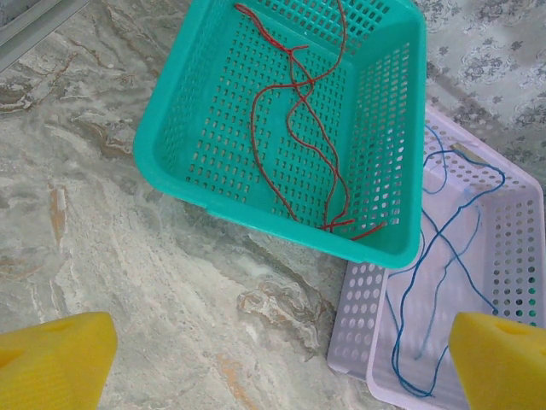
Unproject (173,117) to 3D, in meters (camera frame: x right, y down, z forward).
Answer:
(-0.085, -0.073, 0.276)

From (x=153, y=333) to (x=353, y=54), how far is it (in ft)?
1.437

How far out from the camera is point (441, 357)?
421 mm

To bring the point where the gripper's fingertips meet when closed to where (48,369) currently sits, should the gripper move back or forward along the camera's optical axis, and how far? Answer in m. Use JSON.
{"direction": "back", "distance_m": 0.024}

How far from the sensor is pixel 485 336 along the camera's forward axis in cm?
7.9

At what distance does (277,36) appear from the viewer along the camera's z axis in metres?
0.446

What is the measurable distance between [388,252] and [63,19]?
40.5 cm

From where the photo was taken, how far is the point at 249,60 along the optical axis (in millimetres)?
421

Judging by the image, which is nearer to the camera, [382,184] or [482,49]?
[382,184]

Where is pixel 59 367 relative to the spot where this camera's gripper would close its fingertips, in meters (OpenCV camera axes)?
(-0.049, 0.001, -0.020)

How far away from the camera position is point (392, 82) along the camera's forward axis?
0.420 m

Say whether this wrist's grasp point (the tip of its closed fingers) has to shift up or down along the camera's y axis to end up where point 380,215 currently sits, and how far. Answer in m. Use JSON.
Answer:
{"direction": "up", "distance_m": 0.024}

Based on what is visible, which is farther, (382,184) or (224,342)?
(382,184)

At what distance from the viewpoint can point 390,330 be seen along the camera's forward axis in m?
0.400

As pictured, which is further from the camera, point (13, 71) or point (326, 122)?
point (326, 122)

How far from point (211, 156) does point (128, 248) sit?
0.126m

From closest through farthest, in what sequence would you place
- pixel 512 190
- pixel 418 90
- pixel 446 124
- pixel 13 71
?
pixel 13 71
pixel 418 90
pixel 446 124
pixel 512 190

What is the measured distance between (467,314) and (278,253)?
286mm

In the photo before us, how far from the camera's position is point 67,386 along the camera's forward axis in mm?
76

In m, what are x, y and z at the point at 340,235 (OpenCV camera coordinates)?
(0.074, 0.034, 0.388)

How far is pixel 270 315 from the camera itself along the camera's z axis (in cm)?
34.6

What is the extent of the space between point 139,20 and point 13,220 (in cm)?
25.0

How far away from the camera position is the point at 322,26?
0.446 metres

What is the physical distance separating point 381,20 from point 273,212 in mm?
293

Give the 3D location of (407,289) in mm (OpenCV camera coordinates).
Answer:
(166, 107, 426)

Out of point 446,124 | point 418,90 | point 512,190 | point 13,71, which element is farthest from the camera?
point 512,190

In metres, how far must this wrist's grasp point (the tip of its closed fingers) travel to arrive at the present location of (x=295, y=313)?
0.277
